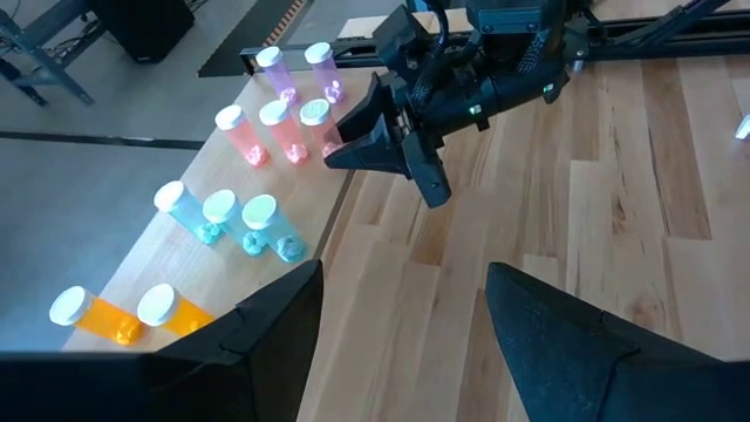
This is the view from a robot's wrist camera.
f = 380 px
[request] If someone at the camera is told to take the rightmost of the two, which do they pick, the orange bottle at (79, 310) or the magenta medicine bottle at (319, 53)?
[reply] The magenta medicine bottle.
[request] If someone said the magenta medicine bottle at (319, 53) is to the right of the orange bottle at (79, 310) in this photo, would they be wrong?
[reply] No.
